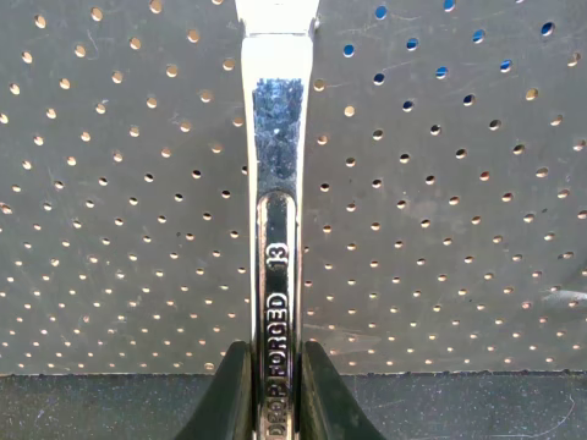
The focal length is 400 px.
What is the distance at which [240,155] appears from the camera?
0.195 meters

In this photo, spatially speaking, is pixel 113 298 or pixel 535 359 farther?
pixel 535 359

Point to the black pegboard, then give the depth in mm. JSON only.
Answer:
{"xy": [67, 208], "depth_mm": 215}

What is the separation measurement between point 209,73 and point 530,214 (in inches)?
6.90

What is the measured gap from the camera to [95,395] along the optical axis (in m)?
0.291

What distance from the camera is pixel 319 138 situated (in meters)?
0.191

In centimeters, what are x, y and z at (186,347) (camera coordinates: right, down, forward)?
(-7.7, 9.2, 28.0)

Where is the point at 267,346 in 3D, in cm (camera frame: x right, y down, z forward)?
(-0.5, 2.6, 8.1)

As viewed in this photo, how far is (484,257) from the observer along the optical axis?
227 mm

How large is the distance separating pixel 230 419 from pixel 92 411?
0.281 metres

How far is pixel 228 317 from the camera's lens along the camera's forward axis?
260 mm

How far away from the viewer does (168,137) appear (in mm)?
190

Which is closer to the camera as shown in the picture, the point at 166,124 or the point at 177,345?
the point at 166,124

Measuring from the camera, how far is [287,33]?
0.076 m

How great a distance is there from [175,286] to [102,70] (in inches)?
5.21

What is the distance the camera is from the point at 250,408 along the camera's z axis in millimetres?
83

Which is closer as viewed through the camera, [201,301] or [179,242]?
[179,242]

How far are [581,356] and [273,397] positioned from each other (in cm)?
27.6

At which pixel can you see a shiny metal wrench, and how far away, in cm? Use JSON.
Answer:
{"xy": [278, 221], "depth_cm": 7.7}
